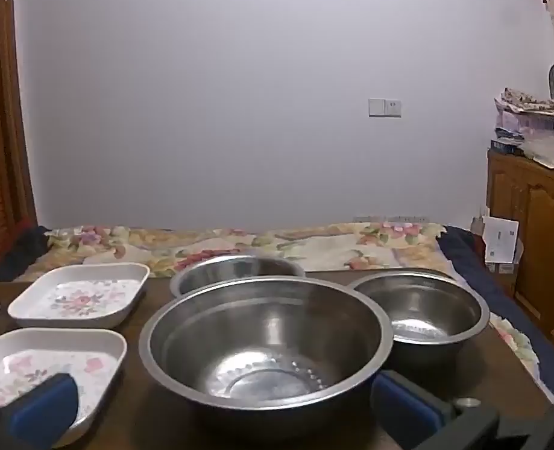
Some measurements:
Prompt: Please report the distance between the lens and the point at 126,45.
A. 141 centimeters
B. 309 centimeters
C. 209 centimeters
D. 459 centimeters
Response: C

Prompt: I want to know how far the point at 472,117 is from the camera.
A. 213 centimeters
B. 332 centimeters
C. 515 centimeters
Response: A

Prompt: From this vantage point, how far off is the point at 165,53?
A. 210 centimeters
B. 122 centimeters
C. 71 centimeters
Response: A

